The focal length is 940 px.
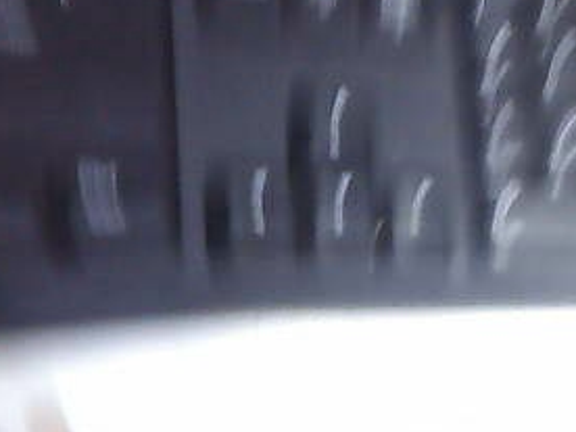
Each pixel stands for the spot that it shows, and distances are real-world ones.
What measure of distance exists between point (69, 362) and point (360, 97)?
8.4 cm

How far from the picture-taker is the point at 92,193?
0.630 feet

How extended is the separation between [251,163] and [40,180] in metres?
0.04

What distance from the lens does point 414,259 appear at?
21.3 cm

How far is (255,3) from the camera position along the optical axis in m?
0.21

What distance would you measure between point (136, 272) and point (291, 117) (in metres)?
0.05

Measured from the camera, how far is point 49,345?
0.20 metres

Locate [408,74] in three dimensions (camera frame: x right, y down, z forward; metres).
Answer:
(0.028, -0.033, 0.222)

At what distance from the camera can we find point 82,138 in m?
0.19

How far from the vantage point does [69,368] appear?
202mm

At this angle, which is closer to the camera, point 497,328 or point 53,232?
point 53,232

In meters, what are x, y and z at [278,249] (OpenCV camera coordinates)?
(-0.002, 0.007, 0.202)

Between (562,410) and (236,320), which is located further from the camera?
(562,410)

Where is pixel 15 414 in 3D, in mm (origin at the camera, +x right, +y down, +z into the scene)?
(-54, 40, 196)

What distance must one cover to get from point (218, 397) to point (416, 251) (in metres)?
0.06

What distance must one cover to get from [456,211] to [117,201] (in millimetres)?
76

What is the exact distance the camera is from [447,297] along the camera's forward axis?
0.22 m

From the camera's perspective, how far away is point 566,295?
0.23m

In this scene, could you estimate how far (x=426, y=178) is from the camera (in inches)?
8.58

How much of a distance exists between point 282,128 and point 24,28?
53mm

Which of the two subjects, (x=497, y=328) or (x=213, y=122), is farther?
(x=497, y=328)
